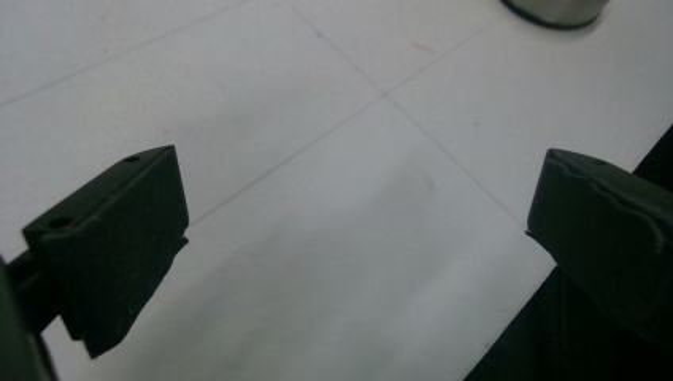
Measure the straight-line distance from the surface at (438, 197) to the surface at (342, 183). I need it in centimeters. -> 4.3 cm
What depth would a depth sensor at the camera report for the surface at (456, 342) in centimeters? -> 12.8 cm
Straight-line distance, the surface at (349, 308) to the surface at (510, 359) in centimeters? -> 6.3 cm
What distance is the surface at (638, 19) from the camera at in centimeters? -> 22.2 cm
Find the depth of the surface at (305, 207). I need it in centimeters. -> 14.3 cm
Could you work out the distance between the surface at (456, 342) and the surface at (638, 19) in centimeters? -> 24.4 cm
